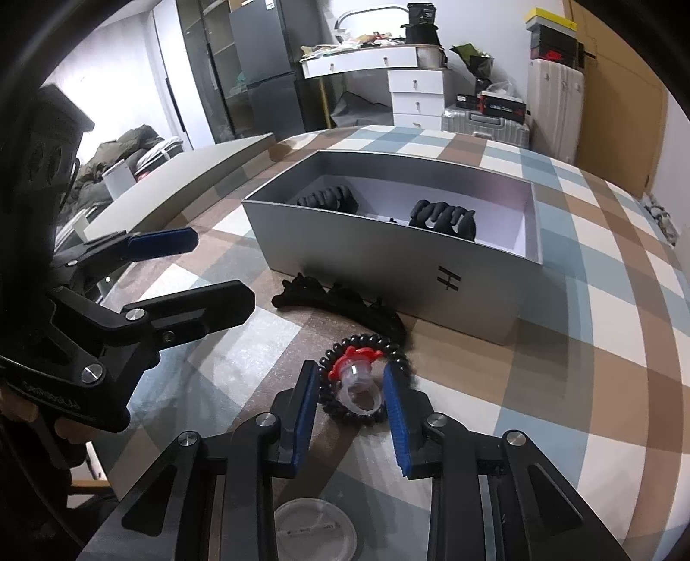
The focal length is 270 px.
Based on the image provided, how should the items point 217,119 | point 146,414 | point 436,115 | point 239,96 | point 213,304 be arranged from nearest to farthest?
1. point 213,304
2. point 146,414
3. point 436,115
4. point 239,96
5. point 217,119

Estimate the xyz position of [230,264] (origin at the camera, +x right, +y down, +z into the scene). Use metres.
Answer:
(-0.112, -0.032, 0.224)

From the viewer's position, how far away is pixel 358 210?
0.240 meters

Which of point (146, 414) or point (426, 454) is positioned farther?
point (146, 414)

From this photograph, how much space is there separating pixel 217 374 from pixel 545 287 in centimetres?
24.0

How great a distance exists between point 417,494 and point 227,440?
0.290 ft

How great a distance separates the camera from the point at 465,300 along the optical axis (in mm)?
131

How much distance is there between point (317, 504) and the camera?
0.096 metres

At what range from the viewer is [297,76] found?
4.556ft

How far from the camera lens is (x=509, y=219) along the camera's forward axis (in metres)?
0.171

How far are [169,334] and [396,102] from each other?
180.4 cm

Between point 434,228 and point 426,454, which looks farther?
point 434,228

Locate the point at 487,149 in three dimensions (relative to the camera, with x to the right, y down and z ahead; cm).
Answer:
(23.1, -25.8, 36.0)

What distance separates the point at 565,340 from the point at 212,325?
197mm

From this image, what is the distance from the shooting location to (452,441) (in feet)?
0.210

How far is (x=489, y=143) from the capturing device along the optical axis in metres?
0.384

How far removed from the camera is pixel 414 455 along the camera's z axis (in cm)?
6.4

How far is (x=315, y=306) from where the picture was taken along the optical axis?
175mm

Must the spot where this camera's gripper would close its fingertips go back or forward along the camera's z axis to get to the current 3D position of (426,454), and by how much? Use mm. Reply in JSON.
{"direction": "back", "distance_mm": 65}

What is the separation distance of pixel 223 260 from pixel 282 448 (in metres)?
0.210

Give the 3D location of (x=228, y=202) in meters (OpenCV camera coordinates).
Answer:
(-0.172, -0.135, 0.321)

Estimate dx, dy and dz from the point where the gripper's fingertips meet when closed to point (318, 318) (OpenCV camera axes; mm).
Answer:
(-23, -24, 42)

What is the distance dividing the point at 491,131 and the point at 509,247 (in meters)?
1.275

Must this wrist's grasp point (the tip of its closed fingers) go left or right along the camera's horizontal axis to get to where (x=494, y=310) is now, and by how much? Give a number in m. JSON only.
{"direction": "right", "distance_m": 0.073}

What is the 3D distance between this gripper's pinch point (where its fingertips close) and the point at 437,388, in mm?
45

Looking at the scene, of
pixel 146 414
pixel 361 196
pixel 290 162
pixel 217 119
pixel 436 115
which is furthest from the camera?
pixel 217 119

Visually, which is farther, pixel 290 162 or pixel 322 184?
pixel 290 162
